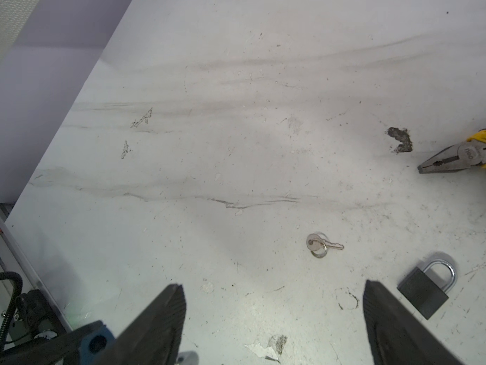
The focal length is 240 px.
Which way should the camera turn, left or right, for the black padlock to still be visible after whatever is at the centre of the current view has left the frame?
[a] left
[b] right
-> b
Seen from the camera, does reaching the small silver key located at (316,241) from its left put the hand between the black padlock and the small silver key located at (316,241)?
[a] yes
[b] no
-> b
